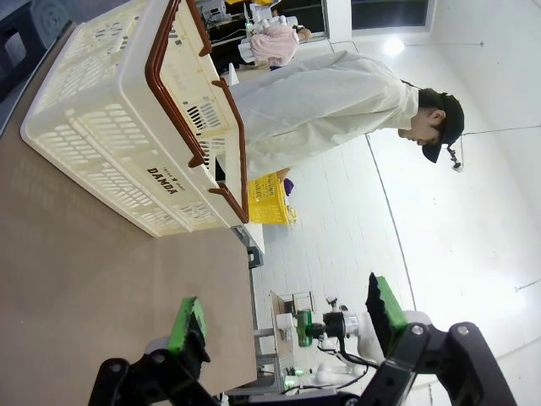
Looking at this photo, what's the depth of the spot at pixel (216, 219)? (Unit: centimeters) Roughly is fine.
55 centimeters
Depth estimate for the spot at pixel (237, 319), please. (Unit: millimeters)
1069 millimeters
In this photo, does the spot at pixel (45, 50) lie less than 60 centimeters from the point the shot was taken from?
yes
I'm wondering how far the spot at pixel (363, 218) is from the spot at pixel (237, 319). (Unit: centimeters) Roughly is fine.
341 centimeters
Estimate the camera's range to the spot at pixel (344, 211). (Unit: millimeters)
4257 millimeters
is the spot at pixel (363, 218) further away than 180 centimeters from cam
yes
